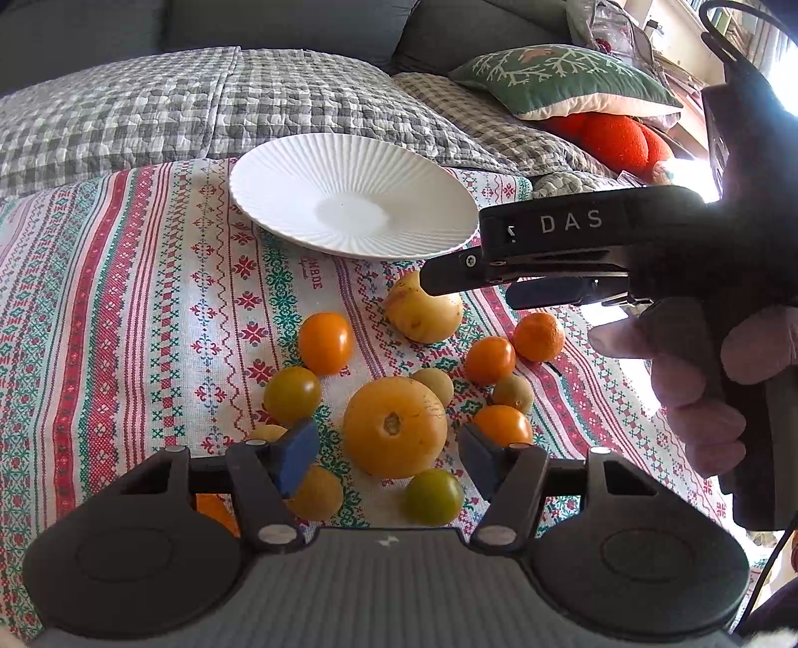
Could a parallel gripper set to 0.1 meters close around the large orange fruit near <394, 428>?
yes
Which has the lower depth value, the patterned cloth near <150, 313> or the large orange fruit near <394, 428>? Answer in a sentence.
Pretty sure it's the large orange fruit.
